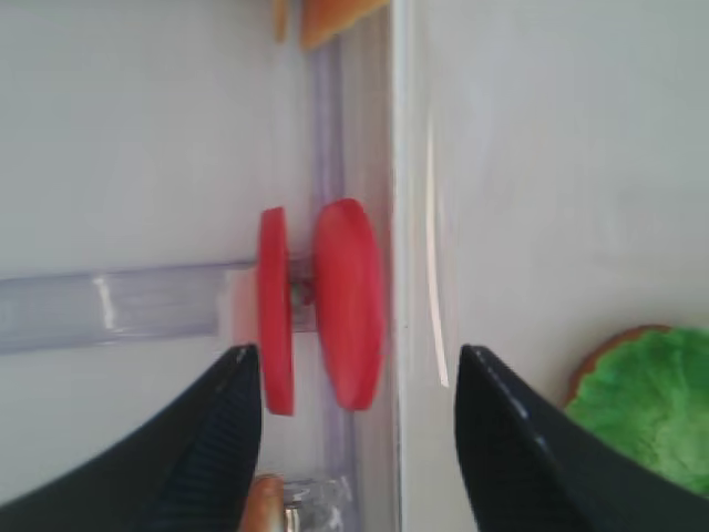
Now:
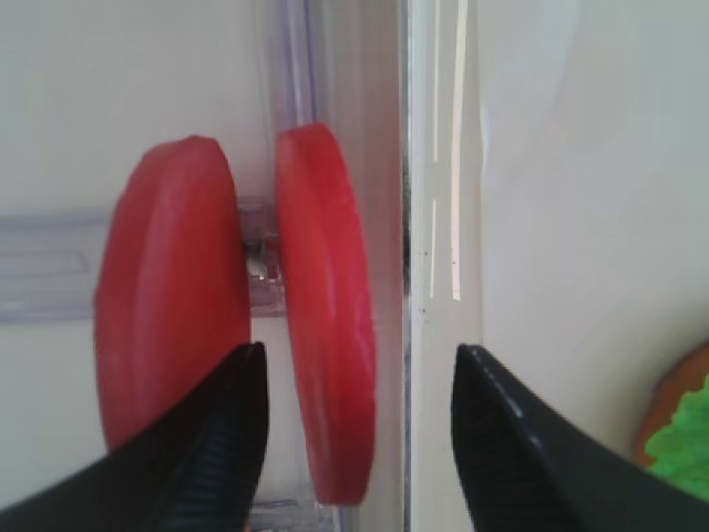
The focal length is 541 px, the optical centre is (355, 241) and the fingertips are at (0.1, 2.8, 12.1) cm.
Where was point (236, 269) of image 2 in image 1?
[286, 300]
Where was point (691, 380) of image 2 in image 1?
[588, 366]
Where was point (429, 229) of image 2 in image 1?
[410, 271]
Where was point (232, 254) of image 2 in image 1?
[284, 289]
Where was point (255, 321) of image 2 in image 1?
[294, 336]
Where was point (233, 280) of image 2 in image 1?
[284, 307]
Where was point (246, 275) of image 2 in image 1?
[290, 304]
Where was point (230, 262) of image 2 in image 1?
[284, 294]
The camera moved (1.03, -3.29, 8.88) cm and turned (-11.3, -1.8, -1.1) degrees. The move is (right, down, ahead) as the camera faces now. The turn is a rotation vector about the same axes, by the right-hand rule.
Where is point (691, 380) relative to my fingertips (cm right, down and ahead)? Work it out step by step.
Match in image 1: (588, 366)
Lens distortion: small
Without the rotation = (588, 366) rotated by (11.3, 1.8, 1.1) degrees = (601, 263)
Parallax in y = 263 - 380 = -117 px
Pixels from centre = 263 - 241 = 22 px
Depth = (focal length * move down - pixels from centre * move ahead) / parallax = (541 * (-3.29) - 22 * 8.88) / (-117) = (-1779.89 - 195.36) / (-117) = -1975.25 / (-117) = 16.9 cm
Right of the camera = (x - centre x) * depth / focal length = (691 - 355) * 16.9 / 541 = 10.5 cm
Down from the camera = (y - centre y) * depth / focal length = (380 - 241) * 16.9 / 541 = 4.3 cm
Offset = (right, down, depth) - fingertips = (10.5, 4.3, 16.9) - (0.1, 2.8, 12.1) = (10.4, 1.5, 4.8) cm
Would closing now pinch that exact spot? no
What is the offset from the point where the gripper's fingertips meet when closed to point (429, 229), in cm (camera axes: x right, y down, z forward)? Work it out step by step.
Match in image 1: (410, 271)
Lens distortion: small
Without the rotation = (410, 271) rotated by (11.3, 1.8, 1.1) degrees = (428, 165)
Parallax in y = 165 - 229 = -64 px
Pixels from centre = 165 - 241 = -76 px
Depth = (focal length * move down - pixels from centre * move ahead) / parallax = (541 * (-3.29) - (-76) * 8.88) / (-64) = (-1779.89 - (-674.88)) / (-64) = -1105.01 / (-64) = 17.3 cm
Right of the camera = (x - centre x) * depth / focal length = (429 - 355) * 17.3 / 541 = 2.4 cm
Down from the camera = (y - centre y) * depth / focal length = (229 - 241) * 17.3 / 541 = -0.4 cm
Offset = (right, down, depth) - fingertips = (2.4, -0.4, 17.3) - (0.1, 2.8, 12.1) = (2.3, -3.2, 5.2) cm
Would closing now pinch that exact spot? no
